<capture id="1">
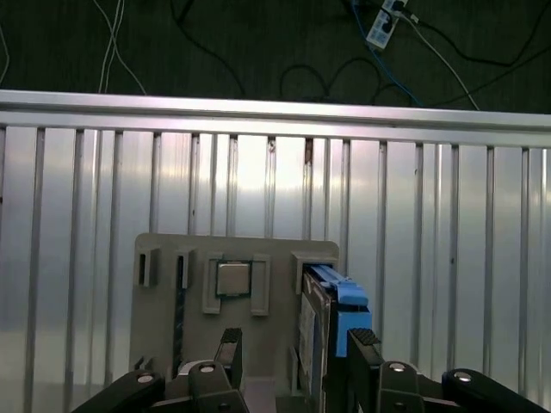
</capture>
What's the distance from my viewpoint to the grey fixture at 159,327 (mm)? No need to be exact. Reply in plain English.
Around 341 mm.
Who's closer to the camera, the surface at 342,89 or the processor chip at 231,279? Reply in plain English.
The processor chip at 231,279 is the nearer one.
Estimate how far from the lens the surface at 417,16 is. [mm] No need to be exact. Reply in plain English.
1238 mm from the camera.
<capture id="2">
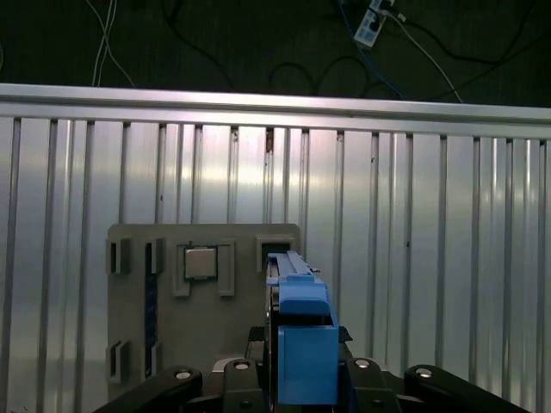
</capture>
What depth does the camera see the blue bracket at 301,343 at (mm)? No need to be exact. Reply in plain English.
The blue bracket at 301,343 sits about 117 mm away.
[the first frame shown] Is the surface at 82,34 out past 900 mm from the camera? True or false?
True
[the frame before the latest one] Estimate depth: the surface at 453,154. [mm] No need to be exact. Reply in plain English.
Close to 373 mm.
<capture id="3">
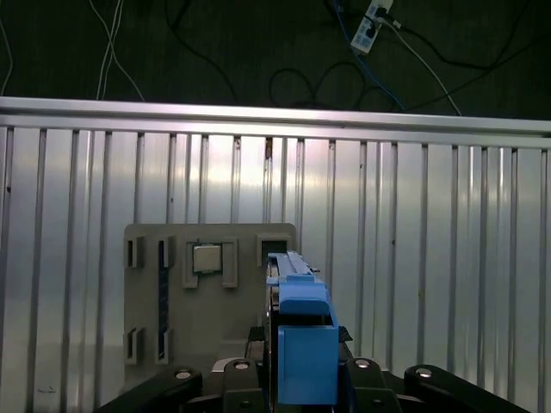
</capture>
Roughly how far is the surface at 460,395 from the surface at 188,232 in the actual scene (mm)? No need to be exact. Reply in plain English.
Looks like 352 mm.
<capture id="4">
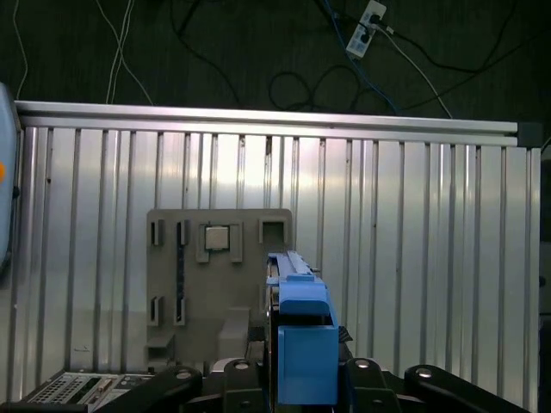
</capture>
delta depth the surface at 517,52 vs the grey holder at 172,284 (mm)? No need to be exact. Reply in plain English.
Close to 921 mm.
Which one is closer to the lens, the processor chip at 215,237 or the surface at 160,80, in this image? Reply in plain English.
The processor chip at 215,237 is nearer.
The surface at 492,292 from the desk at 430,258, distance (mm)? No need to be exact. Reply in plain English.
That's roughly 110 mm.
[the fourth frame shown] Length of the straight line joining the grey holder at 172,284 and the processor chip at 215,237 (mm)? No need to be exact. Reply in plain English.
91 mm or so.
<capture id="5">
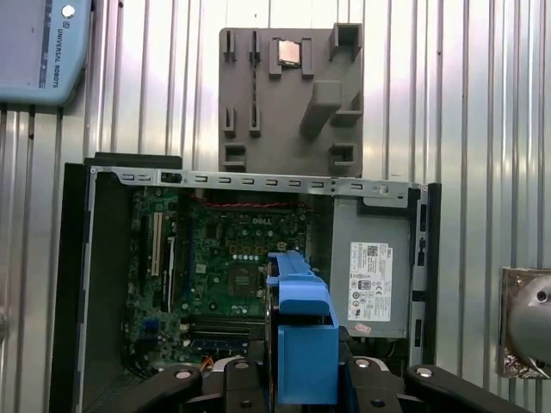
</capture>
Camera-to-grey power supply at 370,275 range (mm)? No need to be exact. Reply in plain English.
I'd say 339 mm.
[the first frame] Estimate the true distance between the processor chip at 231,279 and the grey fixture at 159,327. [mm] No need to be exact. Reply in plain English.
~88 mm
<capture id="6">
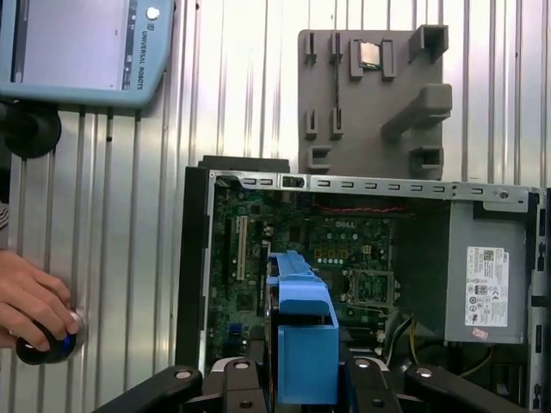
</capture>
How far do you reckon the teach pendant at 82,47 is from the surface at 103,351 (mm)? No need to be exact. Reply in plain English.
Estimated: 425 mm.
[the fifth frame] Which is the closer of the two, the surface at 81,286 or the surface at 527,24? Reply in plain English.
Pretty sure it's the surface at 81,286.
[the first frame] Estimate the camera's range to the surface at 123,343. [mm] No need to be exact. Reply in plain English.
Estimated at 350 mm.
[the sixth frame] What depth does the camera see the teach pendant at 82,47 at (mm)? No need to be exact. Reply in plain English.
Depth: 463 mm.
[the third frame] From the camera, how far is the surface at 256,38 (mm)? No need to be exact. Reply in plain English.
Depth: 1267 mm.
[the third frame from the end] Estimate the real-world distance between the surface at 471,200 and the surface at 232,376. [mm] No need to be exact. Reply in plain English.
It comes to 523 mm.
